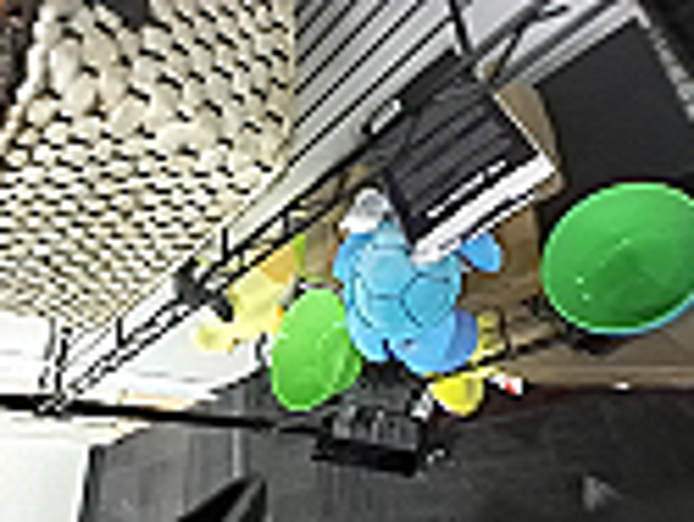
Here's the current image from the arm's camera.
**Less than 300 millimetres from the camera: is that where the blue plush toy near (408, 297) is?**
no

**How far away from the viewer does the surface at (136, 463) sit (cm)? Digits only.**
273.8

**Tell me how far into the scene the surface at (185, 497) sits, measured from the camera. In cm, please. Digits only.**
222.6

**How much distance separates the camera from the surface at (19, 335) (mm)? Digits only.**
1389

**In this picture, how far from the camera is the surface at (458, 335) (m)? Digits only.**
0.655

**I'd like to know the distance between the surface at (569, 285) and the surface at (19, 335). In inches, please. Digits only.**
58.4

